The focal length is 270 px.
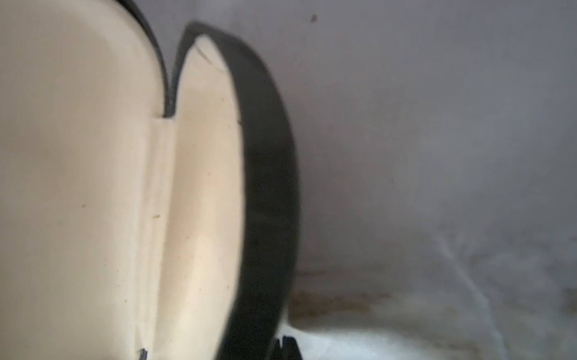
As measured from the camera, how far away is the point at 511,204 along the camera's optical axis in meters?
0.07

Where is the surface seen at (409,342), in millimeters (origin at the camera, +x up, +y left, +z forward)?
(-49, -39, 86)

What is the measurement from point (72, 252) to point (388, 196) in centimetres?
9.6

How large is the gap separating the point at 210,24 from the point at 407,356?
0.11m

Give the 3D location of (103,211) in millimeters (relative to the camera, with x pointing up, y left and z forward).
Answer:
(-9, 58, 84)

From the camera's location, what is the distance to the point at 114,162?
8.1cm

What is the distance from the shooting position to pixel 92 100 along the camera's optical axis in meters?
0.07

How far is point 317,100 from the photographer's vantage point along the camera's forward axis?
7.6 centimetres

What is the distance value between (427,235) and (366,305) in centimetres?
3.0

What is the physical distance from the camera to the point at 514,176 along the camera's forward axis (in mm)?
65

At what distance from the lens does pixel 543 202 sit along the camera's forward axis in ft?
0.21

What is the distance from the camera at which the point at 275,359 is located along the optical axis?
7.9 cm

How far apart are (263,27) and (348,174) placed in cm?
4.3

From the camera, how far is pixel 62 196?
7.7cm

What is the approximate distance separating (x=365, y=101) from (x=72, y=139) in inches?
3.07

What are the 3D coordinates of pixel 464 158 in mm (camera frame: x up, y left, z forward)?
(5, -42, 67)

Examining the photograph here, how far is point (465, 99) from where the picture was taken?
0.211 feet

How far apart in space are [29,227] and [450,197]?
0.11 m
